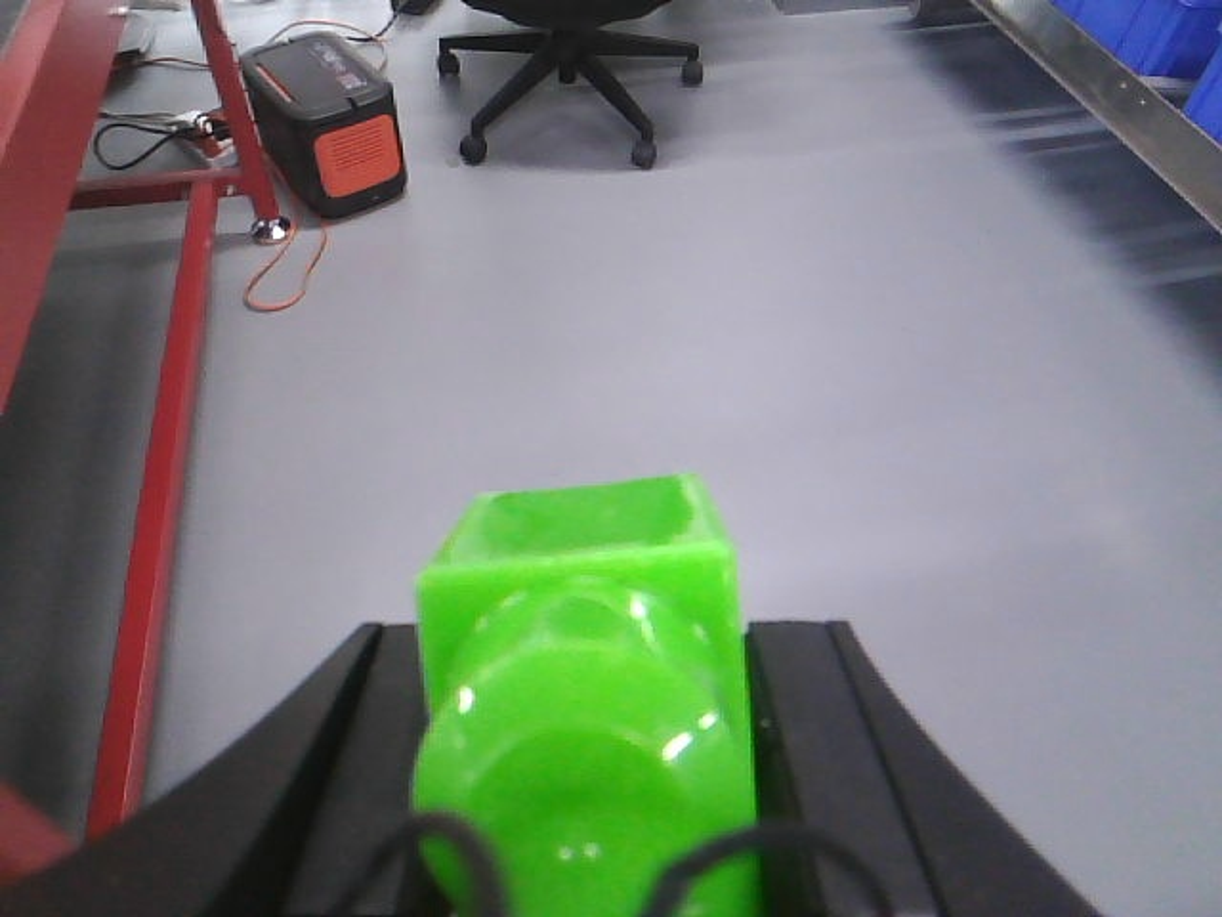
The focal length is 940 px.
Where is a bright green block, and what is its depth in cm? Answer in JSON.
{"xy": [587, 736], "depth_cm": 8.3}
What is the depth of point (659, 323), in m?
1.753
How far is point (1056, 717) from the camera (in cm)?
124.3
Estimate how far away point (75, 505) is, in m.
1.465
